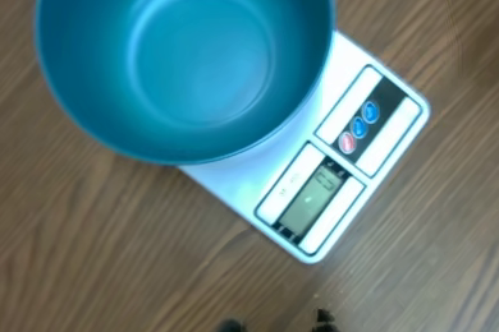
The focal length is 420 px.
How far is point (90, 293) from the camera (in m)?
0.321
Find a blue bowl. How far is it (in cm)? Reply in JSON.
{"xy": [183, 46], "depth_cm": 29.3}
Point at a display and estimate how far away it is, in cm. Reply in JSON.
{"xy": [320, 189], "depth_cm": 30.5}
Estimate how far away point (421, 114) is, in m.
0.311
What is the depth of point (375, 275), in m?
0.318
